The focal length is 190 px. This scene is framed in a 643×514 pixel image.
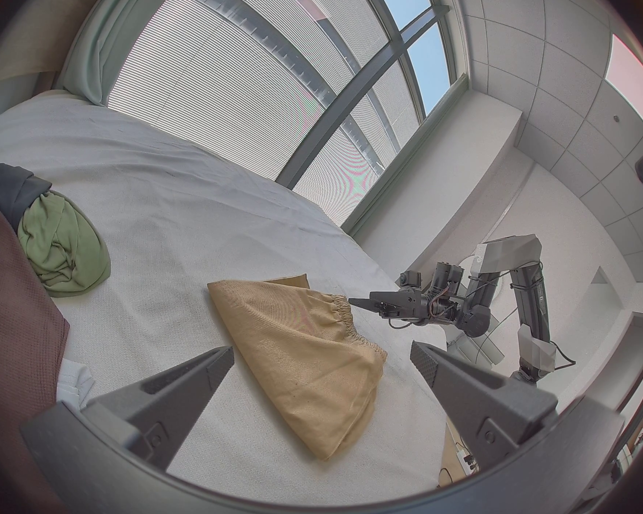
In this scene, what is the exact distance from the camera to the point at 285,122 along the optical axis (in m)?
1.139

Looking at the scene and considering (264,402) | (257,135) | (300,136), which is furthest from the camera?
(300,136)

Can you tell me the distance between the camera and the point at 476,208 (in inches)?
82.32

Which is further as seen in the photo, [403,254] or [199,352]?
[403,254]

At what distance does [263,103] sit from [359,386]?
1415 mm

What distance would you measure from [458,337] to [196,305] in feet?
9.127

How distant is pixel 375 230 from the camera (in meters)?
2.136

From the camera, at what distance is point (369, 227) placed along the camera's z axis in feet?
7.102

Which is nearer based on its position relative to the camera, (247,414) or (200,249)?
(247,414)

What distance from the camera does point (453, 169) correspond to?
171.7 cm

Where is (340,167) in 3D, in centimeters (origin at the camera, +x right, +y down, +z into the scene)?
(17.3, -81.9, 163.2)

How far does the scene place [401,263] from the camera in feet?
6.524

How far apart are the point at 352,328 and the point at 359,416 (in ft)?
0.542

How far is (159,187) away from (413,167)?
231.7 centimetres

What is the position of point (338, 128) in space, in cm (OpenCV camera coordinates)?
(13.6, -102.3, 131.6)

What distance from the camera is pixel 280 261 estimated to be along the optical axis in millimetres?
435

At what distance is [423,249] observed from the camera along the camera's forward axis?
1884mm

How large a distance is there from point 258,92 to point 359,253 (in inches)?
46.42

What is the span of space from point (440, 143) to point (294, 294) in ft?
8.113

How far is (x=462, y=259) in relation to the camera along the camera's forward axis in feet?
7.171

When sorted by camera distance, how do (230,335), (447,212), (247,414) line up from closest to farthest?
(247,414), (230,335), (447,212)

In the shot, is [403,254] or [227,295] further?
[403,254]

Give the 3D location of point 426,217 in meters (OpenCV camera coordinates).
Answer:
(1.139, -0.423, 1.875)
